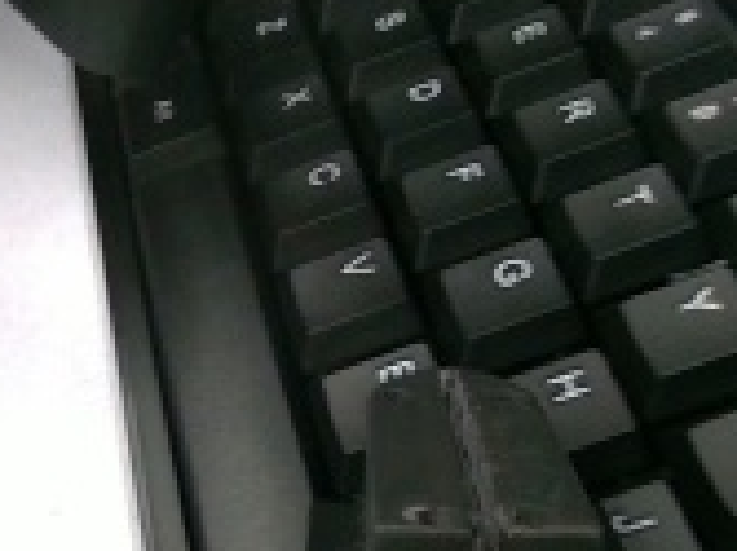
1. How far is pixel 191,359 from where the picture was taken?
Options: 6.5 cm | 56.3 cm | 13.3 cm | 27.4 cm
13.3 cm
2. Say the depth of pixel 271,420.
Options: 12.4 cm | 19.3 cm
12.4 cm
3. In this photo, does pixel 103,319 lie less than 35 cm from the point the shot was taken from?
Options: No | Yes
Yes
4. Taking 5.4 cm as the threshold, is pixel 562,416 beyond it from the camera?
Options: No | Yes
Yes
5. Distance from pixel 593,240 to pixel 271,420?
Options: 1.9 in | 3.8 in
1.9 in
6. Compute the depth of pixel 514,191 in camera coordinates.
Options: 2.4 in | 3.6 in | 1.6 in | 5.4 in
5.4 in
